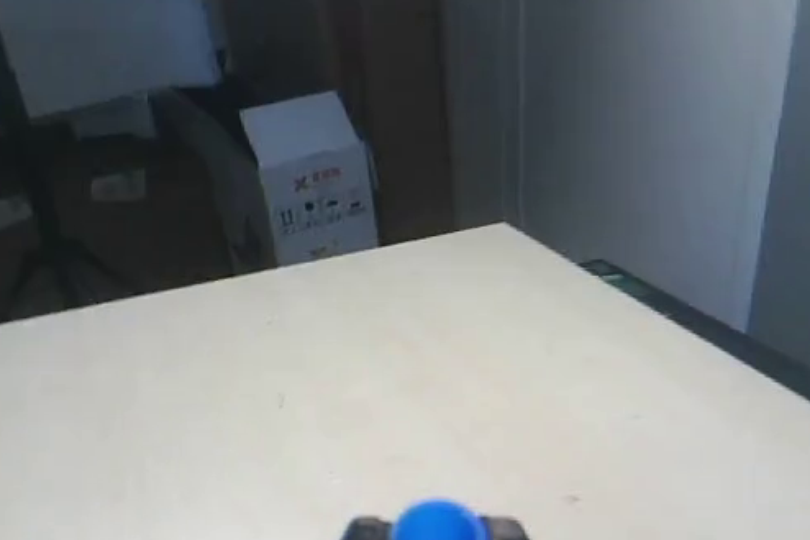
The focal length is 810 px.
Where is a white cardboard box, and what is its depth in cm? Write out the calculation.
Position in the image: (310, 199)
Edges: (261, 189), (371, 163)
Size in pixels = √((371 - 261)² + (189 - 163)²) = 113 px
True size ≈ 21.8 cm
Depth = focal length × true size / size in pixels = 810 × 21.8 / 113 = 156.3 cm
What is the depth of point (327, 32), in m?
1.512
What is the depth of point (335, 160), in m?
1.506
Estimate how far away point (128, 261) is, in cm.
170.4
